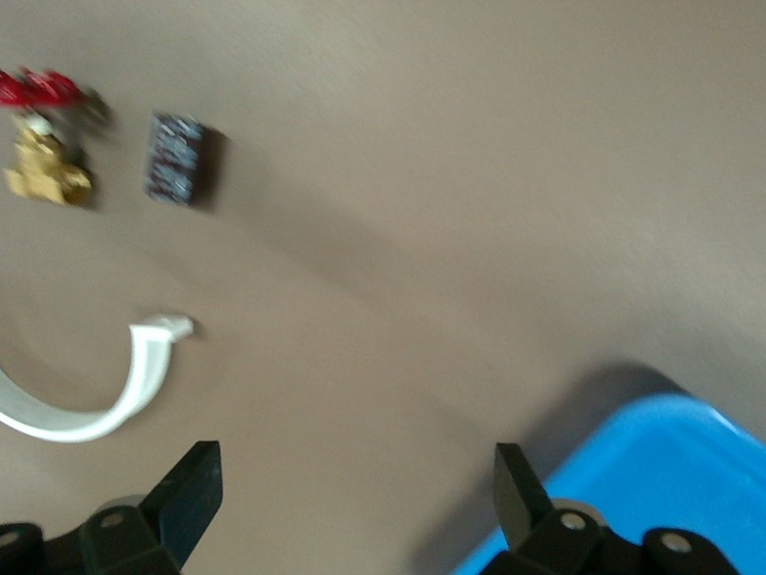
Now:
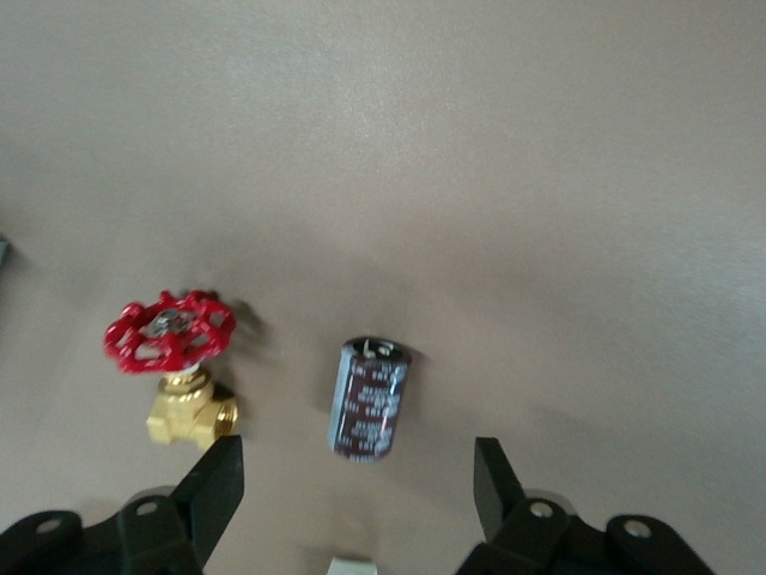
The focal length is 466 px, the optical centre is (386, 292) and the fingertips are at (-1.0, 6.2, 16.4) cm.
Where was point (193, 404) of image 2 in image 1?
[43, 158]
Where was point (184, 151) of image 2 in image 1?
out of view
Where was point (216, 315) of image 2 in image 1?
[64, 87]
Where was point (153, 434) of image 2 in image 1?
[13, 185]
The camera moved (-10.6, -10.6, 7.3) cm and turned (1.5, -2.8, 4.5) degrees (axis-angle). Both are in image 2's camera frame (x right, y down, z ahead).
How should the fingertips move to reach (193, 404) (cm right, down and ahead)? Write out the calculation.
Same point in image 1: (43, 158)
Lens distortion: small
With the camera's turn undone = (43, 158) rotated by (-1.5, 2.8, -4.5) degrees = (70, 201)
Parallax in y = 201 - 404 = -203 px
Pixels from centre = 201 - 292 = -91 px
Depth = (focal length * move down - pixels from centre * move ahead) / parallax = (466 * (-10.6) - (-91) * 7.3) / (-203) = (-4939.6 - (-664.3)) / (-203) = -4275.3 / (-203) = 21.1 cm
Right of the camera = (x - centre x) * depth / focal length = (193 - 386) * 21.1 / 466 = -8.7 cm
Down from the camera = (y - centre y) * depth / focal length = (404 - 292) * 21.1 / 466 = 5.1 cm
From the fingertips = (right, down, depth) - fingertips = (-8.7, 5.1, 21.1) - (-1.0, 6.2, 16.4) = (-7.7, -1.1, 4.7) cm
If I closed now, would that point be between the fingertips? no
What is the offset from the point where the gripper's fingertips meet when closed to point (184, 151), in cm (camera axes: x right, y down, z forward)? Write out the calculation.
Same point in image 1: out of view, so can't triangulate
Depth by eye ≈ 20.6 cm
Right of the camera = (x - centre x) * depth / focal length = (184 - 386) * 20.6 / 466 = -8.9 cm
Down from the camera = (y - centre y) * depth / focal length = (151 - 292) * 20.6 / 466 = -6.2 cm
From the fingertips = (right, down, depth) - fingertips = (-8.9, -6.2, 20.6) - (-1.0, 6.2, 16.4) = (-7.9, -12.4, 4.2) cm
If I closed now, would that point be between the fingertips? no
